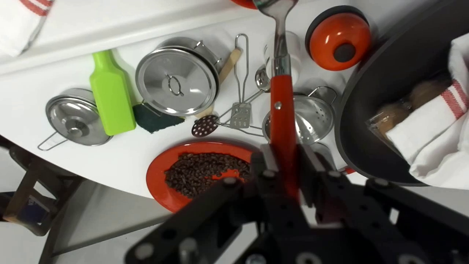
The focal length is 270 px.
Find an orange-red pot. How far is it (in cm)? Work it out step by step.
Position in the image: (339, 41)
Endpoints: (320, 13), (357, 62)
Span in pixels = sqrt((357 - 320)^2 + (62 - 13)^2) = 61 px
Real span: about 6.9 cm
Depth = focal length * real span / span in pixels = 270 * 6.9 / 61 = 30.5 cm
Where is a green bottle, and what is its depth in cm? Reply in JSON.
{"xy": [111, 95], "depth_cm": 36.3}
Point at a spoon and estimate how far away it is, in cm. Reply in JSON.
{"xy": [283, 110], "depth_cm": 16.8}
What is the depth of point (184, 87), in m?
0.343
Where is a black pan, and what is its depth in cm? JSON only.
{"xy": [366, 121], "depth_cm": 37.3}
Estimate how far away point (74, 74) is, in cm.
38.2
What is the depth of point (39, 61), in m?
0.346
